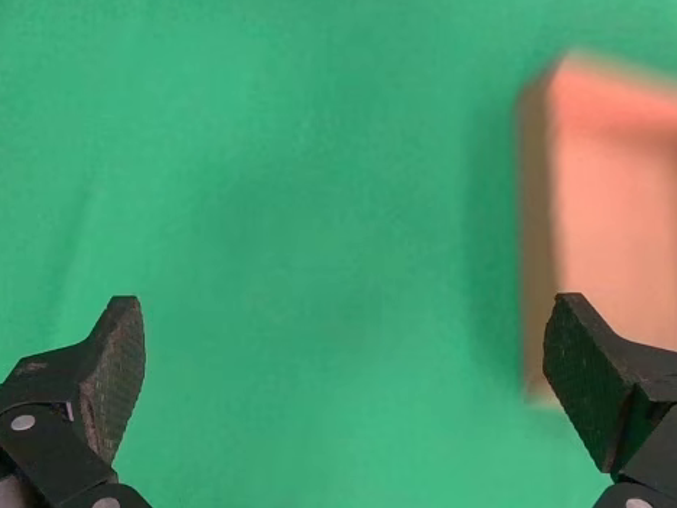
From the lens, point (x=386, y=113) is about 16.9 inches away.
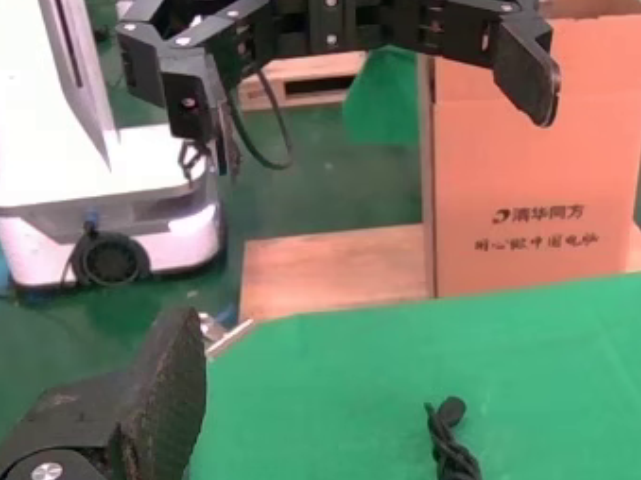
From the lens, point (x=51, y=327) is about 39.6 inches away.
